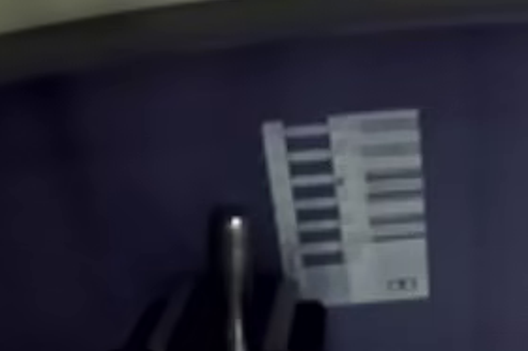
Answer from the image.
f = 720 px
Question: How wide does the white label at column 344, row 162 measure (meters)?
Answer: Approximately 0.04 metres

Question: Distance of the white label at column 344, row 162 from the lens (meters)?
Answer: Approximately 0.17 metres

